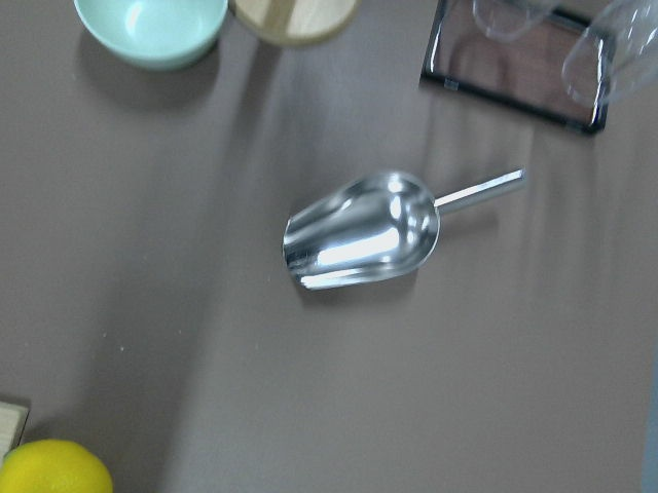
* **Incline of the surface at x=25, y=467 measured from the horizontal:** 29°
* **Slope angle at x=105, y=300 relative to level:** 0°
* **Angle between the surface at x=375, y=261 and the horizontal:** 10°
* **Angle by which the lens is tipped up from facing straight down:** 14°
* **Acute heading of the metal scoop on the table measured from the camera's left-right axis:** 27°
